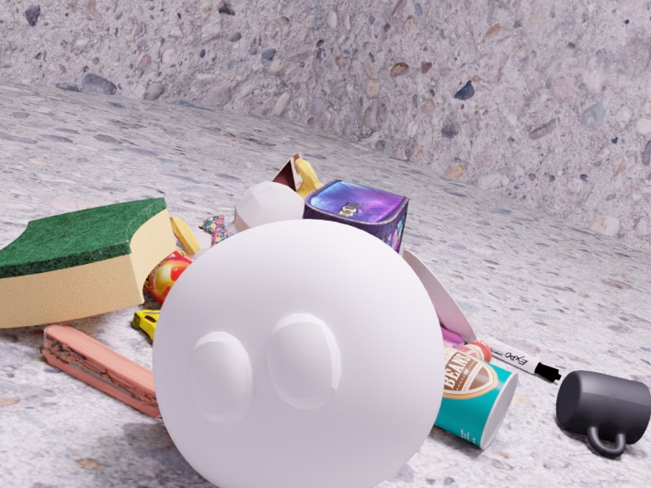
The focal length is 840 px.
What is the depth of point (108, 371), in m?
0.89
